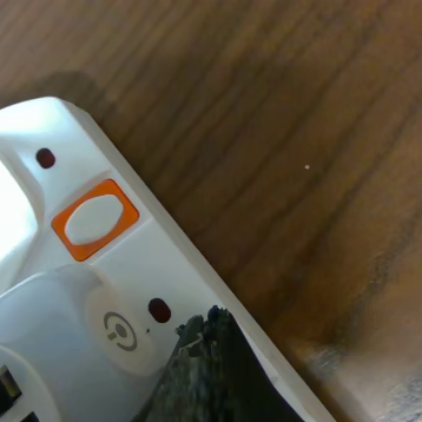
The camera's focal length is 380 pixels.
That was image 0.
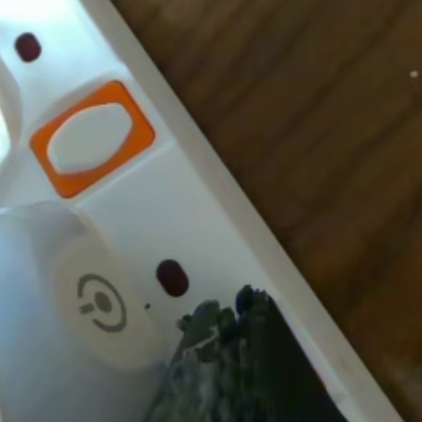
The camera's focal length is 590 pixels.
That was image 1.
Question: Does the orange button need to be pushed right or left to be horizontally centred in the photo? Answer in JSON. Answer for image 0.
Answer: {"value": "right"}

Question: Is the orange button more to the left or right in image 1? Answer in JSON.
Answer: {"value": "left"}

